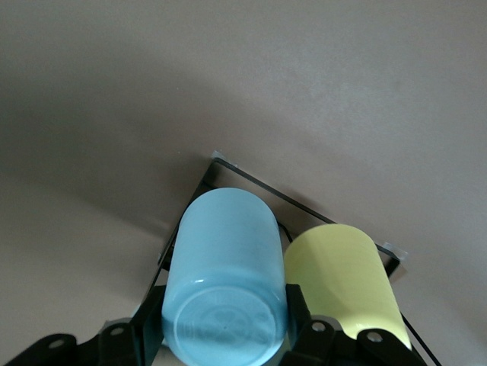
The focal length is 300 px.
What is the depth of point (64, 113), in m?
0.270
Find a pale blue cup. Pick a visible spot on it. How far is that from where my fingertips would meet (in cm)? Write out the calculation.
Where the fingertips would meet: pixel (227, 298), depth ≈ 16.4 cm
Pale blue cup: pixel (225, 308), depth ≈ 12.9 cm
Forward = object depth - fingertip depth = 12.9 - 16.4 = -3.5 cm
Right of the fingertips ≈ 0.1 cm
Down from the fingertips ≈ -0.9 cm
Total distance = sqrt(forward^2 + right^2 + down^2) = sqrt((-3.5)^2 + 0.1^2 + (-0.9)^2) = 3.6 cm
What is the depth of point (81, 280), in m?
0.325
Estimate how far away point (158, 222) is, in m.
0.306
